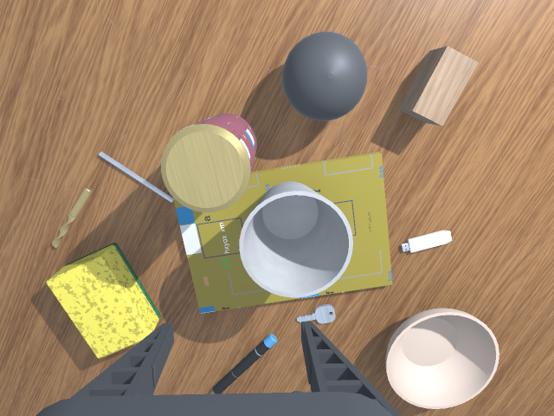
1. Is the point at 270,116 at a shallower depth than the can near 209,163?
No
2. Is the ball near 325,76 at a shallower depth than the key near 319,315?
Yes
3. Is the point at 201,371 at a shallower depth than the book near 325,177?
No
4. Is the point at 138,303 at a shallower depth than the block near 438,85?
No
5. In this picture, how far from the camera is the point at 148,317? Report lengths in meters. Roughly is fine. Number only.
0.38
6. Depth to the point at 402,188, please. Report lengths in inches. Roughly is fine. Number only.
15
